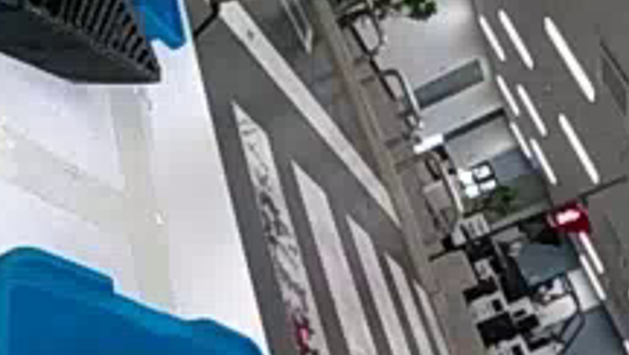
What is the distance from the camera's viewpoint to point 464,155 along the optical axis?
8.043m

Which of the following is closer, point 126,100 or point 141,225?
point 141,225

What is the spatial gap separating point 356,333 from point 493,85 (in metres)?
5.123

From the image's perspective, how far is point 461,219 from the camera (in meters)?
7.981

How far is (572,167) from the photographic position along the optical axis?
7.499 m

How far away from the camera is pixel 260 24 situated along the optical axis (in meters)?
5.213

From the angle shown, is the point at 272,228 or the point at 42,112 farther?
the point at 272,228

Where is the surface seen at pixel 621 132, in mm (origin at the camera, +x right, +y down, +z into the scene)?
(3125, -462, 6184)

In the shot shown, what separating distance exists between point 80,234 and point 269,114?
3.768m

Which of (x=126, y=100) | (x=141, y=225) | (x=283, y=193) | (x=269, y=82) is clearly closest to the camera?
(x=141, y=225)

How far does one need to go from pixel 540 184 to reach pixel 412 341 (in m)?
3.728

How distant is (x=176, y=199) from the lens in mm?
645

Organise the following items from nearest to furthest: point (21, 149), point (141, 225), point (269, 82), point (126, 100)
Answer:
point (21, 149) < point (141, 225) < point (126, 100) < point (269, 82)

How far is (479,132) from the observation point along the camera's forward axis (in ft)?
26.176

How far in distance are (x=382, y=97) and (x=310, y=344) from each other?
5.606 meters

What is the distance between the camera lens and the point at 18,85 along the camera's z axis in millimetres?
503

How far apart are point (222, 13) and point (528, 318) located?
7.004 meters

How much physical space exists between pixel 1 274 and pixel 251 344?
8.48 inches

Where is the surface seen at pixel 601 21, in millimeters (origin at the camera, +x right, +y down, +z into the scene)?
(2589, -1406, 5557)

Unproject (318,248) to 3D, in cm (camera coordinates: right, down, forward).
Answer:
(3.5, 43.2, 378.8)

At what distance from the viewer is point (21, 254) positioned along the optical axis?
297 millimetres

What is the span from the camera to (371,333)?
3965 mm

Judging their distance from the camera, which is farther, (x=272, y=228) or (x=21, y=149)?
(x=272, y=228)
